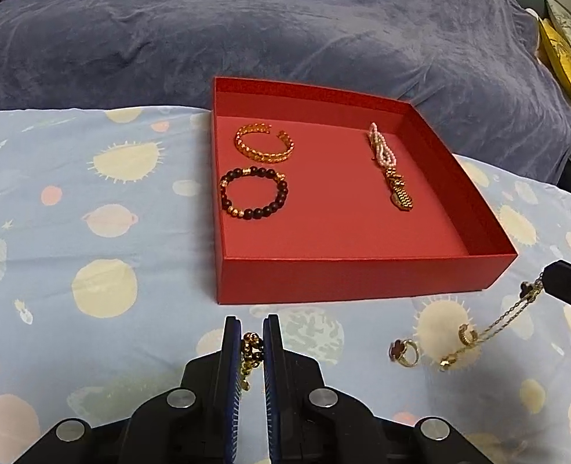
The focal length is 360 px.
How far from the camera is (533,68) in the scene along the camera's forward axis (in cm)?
101.2

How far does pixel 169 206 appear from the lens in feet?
0.900

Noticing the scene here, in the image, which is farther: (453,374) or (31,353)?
(453,374)

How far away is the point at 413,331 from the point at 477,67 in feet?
3.166

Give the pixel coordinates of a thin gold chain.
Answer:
(492, 323)

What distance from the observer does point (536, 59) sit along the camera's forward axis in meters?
1.073

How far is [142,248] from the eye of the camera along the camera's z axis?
0.788ft

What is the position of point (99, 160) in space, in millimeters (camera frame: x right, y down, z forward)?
(-167, -66, 291)

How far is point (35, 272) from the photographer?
0.665 ft

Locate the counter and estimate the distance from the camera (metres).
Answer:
[19,256], 0.205 metres

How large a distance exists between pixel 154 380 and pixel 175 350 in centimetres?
2.4

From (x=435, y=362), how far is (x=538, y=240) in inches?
10.59

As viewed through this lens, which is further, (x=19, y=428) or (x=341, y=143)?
(x=341, y=143)

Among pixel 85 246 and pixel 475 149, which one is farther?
pixel 475 149

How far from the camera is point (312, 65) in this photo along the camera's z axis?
74.1 centimetres

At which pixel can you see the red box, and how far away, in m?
(362, 279), 0.232 m

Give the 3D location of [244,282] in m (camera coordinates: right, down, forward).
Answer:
(-0.024, 0.030, 0.211)

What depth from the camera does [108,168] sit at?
0.286m

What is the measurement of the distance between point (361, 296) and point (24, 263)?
243 mm

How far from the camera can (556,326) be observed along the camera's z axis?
0.934 ft
